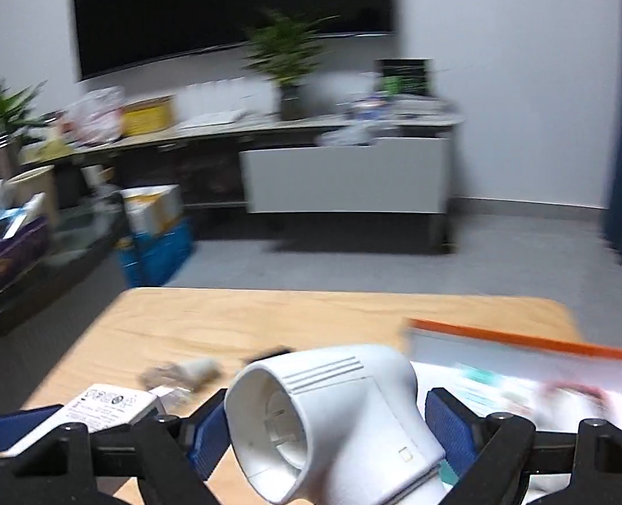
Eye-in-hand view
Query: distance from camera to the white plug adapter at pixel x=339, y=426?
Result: 10 cm
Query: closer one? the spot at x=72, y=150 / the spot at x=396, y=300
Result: the spot at x=396, y=300
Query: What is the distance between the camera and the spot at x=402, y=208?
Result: 130 cm
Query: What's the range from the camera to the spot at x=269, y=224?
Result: 175 cm
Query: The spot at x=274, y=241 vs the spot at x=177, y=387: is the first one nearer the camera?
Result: no
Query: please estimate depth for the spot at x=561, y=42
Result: 131 cm
